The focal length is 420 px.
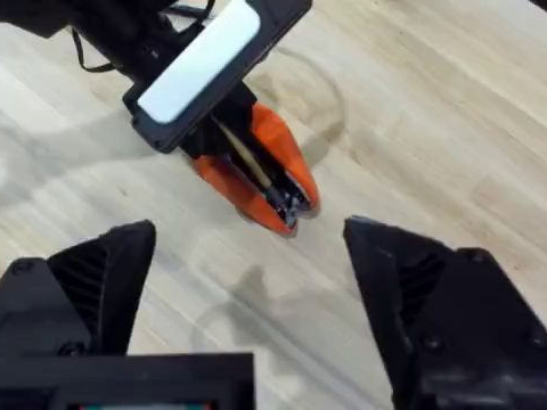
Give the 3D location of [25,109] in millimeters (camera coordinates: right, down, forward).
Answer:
(-329, -127, 532)

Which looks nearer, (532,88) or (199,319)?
(199,319)

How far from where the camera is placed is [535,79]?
55.1cm

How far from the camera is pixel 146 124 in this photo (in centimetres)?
23.7

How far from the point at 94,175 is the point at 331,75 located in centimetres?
33.3

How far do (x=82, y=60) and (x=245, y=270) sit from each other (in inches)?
13.39

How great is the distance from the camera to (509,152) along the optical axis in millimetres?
538

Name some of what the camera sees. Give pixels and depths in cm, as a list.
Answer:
- pouch (266, 171): 45.2 cm

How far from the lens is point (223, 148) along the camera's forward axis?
437 millimetres

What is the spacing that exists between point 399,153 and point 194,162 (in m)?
0.26

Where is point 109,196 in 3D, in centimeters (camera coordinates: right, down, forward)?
(-20.9, -1.1, 52.0)

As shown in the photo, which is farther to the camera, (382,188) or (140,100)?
(382,188)

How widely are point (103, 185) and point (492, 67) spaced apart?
0.52 meters

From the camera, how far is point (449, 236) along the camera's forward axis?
52.3 centimetres

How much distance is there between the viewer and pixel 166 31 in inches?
12.93

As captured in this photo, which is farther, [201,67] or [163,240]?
[163,240]

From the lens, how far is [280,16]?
0.23m

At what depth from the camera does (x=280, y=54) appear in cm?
54.9
